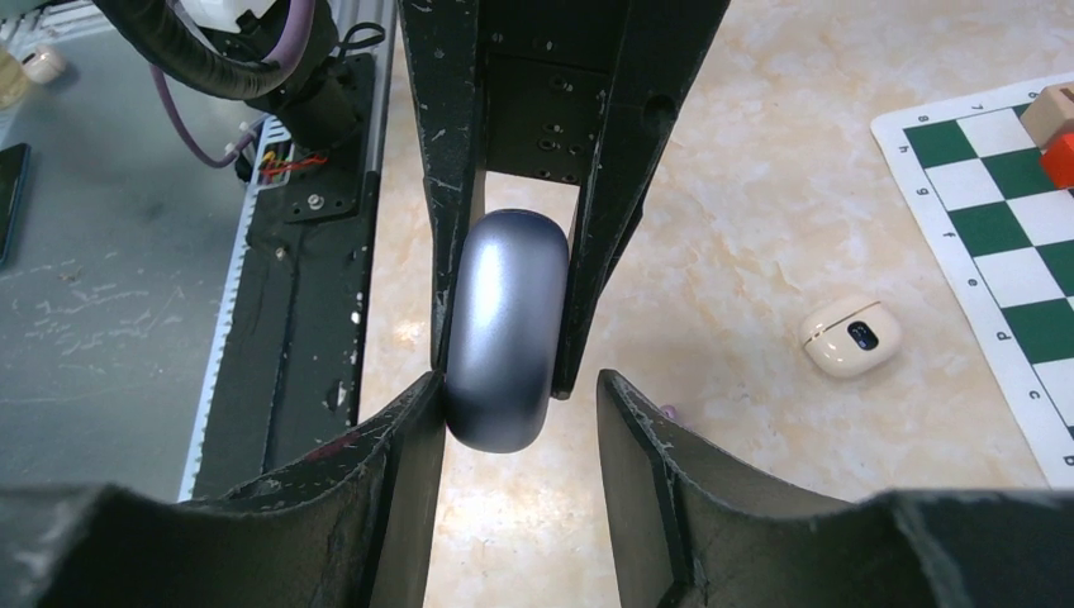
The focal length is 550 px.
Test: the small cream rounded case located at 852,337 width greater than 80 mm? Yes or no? No
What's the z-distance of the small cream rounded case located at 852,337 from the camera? Maybe 32 cm.
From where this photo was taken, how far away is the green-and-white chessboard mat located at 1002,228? Its depth is about 35 cm.
